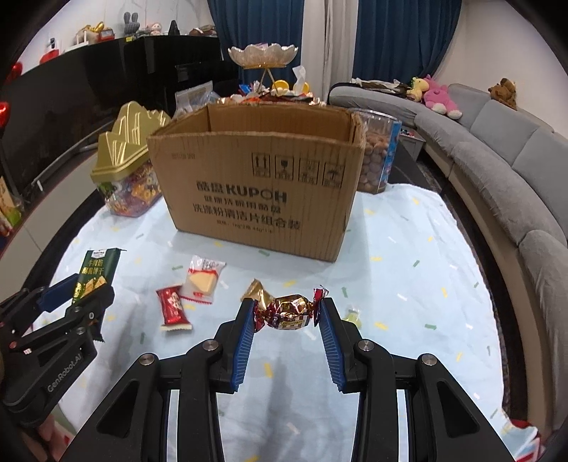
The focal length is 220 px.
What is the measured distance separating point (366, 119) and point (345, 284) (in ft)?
0.84

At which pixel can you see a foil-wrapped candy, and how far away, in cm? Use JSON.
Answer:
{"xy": [288, 313], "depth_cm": 11.0}

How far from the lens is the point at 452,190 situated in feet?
3.44

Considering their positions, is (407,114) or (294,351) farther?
(407,114)

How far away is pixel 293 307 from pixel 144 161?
36.2 cm

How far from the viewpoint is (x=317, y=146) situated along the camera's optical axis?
0.532ft

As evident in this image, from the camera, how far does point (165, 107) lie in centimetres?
129.6

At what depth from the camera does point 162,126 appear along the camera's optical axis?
211 mm

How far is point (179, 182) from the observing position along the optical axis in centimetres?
22.7

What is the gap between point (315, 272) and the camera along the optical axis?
258 mm

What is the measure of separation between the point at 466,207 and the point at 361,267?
1.17 metres

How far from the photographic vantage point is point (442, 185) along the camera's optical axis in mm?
1207

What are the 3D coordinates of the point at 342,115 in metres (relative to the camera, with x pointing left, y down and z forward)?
(-0.076, -0.178, 0.257)

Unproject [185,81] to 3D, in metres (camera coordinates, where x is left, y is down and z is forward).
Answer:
(0.820, -1.312, 1.257)

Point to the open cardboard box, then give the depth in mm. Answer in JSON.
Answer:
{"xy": [256, 192], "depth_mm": 213}

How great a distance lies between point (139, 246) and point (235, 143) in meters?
0.23

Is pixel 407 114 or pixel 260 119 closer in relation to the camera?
pixel 260 119

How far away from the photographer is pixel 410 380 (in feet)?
0.19

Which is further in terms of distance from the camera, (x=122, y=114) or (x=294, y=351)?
(x=122, y=114)
